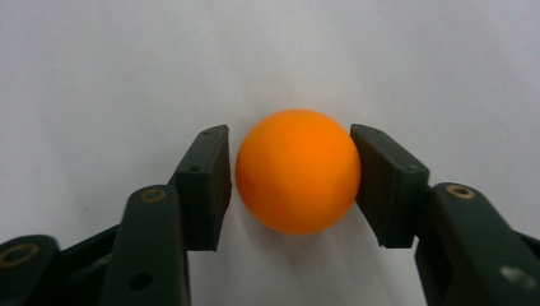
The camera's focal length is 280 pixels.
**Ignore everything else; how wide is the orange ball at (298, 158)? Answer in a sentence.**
It measures about 38 mm.

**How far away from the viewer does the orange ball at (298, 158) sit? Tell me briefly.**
78 mm, roughly.

